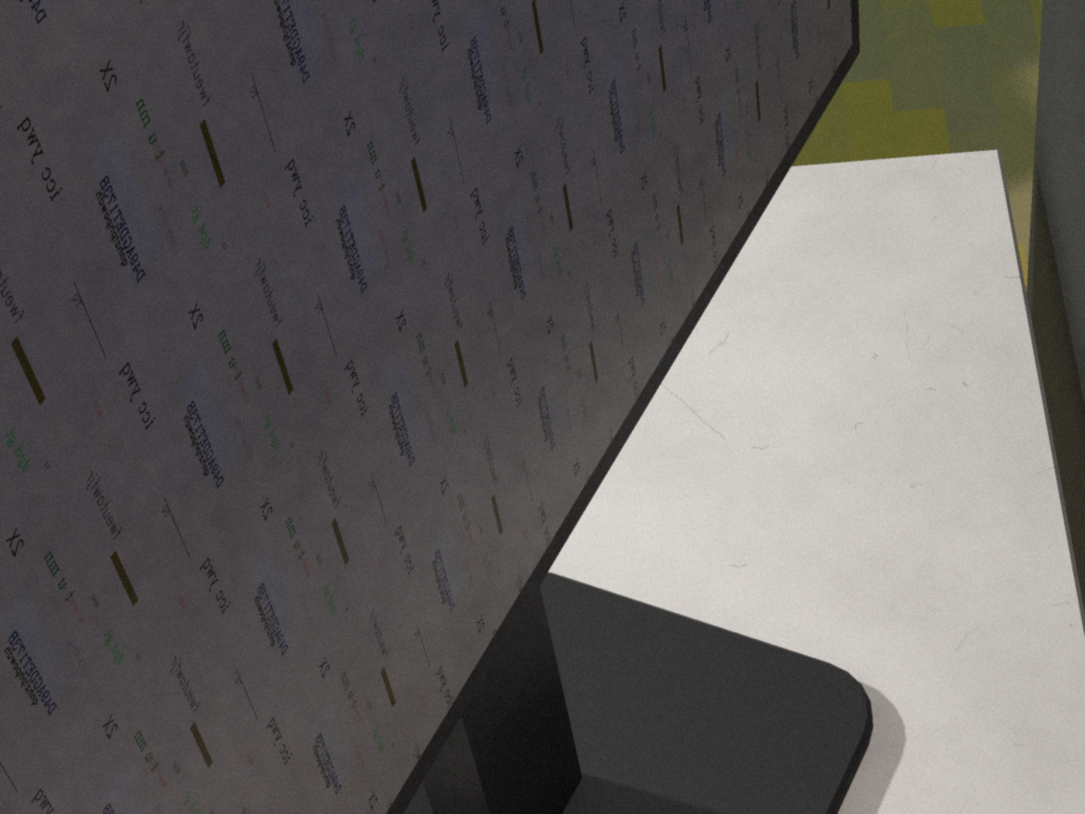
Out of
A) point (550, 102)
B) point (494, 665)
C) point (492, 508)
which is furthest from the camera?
point (494, 665)

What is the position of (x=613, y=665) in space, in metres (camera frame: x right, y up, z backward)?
(0.027, -0.100, -0.806)

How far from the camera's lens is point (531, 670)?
27.55 inches

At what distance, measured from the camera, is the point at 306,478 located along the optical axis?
1.663 feet

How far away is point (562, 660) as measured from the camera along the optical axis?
0.810 metres

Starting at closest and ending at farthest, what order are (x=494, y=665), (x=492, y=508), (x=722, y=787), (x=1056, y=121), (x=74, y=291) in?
1. (x=74, y=291)
2. (x=492, y=508)
3. (x=494, y=665)
4. (x=722, y=787)
5. (x=1056, y=121)

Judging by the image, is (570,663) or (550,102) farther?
(570,663)

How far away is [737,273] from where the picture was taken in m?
0.954

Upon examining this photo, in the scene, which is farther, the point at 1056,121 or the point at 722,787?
the point at 1056,121

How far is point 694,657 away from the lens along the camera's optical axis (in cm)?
80.3

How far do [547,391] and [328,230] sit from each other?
153 mm

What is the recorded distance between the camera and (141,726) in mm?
468

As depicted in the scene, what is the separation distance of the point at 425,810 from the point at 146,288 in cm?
39.0

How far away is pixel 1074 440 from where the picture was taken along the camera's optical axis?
93.1 centimetres

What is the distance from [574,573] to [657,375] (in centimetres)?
16.6

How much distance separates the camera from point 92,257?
40.7 cm

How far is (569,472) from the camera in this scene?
657 mm

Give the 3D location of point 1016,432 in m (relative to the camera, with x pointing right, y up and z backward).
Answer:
(0.198, -0.011, -0.869)

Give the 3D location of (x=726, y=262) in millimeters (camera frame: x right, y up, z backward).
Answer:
(65, 51, -740)

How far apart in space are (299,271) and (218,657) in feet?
0.306

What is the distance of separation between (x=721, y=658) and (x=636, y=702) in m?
0.037

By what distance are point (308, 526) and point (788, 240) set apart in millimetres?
493

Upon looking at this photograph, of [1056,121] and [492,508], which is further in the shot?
[1056,121]
